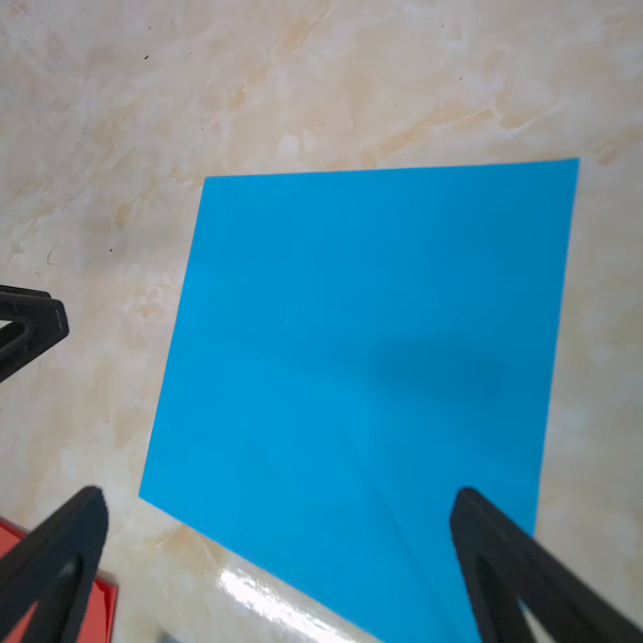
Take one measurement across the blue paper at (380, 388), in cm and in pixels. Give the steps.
Real size ≈ 18.8 cm
Edges: (167, 362), (547, 409)
Apparent size = √((547 − 167)² + (409 − 362)²) = 383 px
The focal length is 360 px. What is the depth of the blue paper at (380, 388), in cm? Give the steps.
Distance = focal length × real size ÷ apparent size = 360 × 18.8 ÷ 383 = 17.7 cm
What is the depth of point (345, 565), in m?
0.156
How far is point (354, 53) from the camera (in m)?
0.198
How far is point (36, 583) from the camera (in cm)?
7.1
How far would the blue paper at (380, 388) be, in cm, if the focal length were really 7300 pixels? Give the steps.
Distance = focal length × real size ÷ apparent size = 7300 × 18.8 ÷ 383 = 358.3 cm
